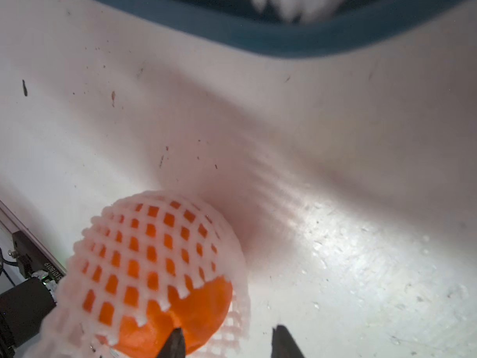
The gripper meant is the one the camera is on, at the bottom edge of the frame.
Is the orange seen at (x=194, y=314) on the gripper's right or left side? Use a full sentence. Answer: To reach the orange seen at (x=194, y=314), the hand has to go left.
how much further forward from fingertips to the orange seen at (x=194, y=314)
Give it in cm. Use a full sentence. Answer: Depth-wise, along the approach, the orange seen at (x=194, y=314) lies in front of the fingers by 2.2cm.
